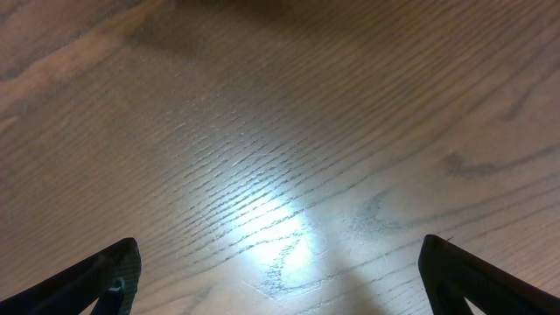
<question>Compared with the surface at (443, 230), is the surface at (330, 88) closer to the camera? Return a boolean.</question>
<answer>True</answer>
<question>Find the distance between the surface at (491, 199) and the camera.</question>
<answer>About 220 mm.</answer>
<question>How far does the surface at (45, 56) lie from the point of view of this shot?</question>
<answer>It's 174 mm away.</answer>
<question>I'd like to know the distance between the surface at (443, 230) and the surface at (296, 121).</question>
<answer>roughly 150 mm</answer>
